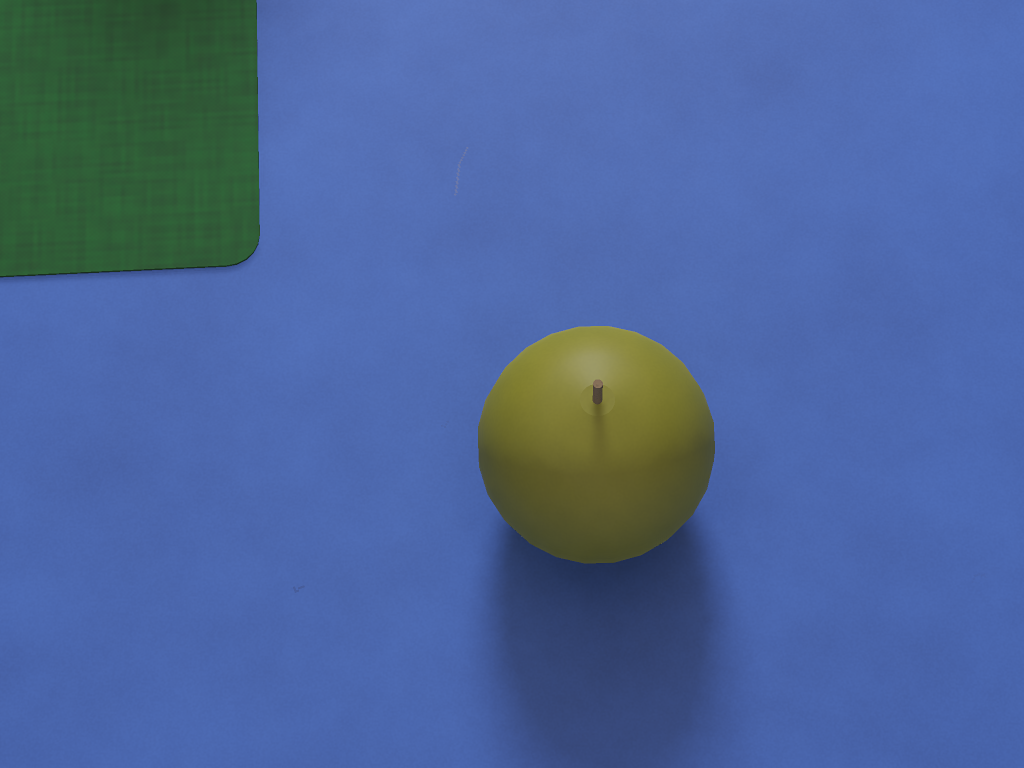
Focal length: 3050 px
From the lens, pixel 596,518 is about 79 centimetres away.
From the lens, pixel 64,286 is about 86 centimetres away.
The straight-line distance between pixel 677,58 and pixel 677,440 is 15 centimetres.
